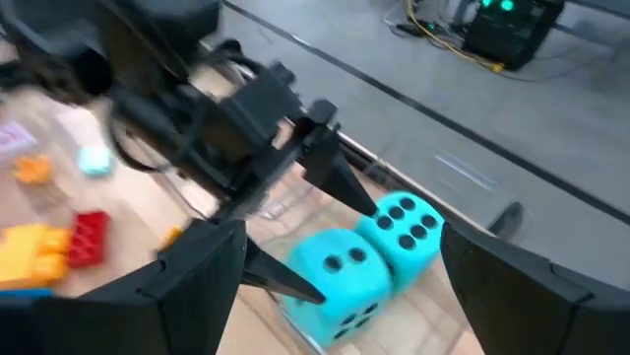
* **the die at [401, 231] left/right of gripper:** Right
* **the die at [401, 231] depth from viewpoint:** 32.4cm
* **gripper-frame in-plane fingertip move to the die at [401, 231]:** Right: 7.6cm, down: 10.8cm
